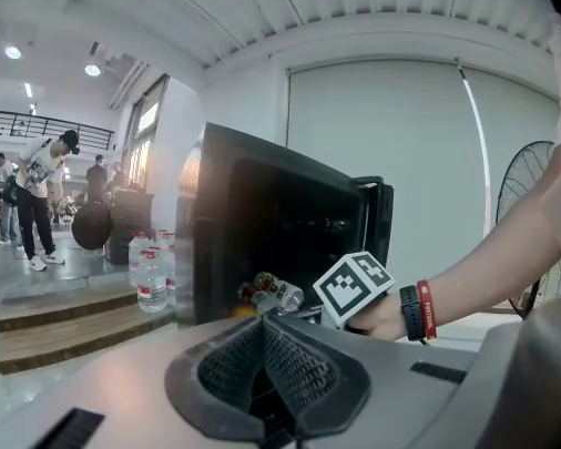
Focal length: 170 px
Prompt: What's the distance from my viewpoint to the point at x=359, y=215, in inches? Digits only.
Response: 15.4

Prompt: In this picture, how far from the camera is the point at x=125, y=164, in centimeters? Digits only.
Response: 405.1

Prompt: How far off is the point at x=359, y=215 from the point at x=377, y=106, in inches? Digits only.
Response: 63.9

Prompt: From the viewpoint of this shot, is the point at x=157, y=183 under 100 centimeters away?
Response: no

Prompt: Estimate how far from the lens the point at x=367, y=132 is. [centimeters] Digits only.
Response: 138.5

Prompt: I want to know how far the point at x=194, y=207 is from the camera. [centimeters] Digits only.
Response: 17.3

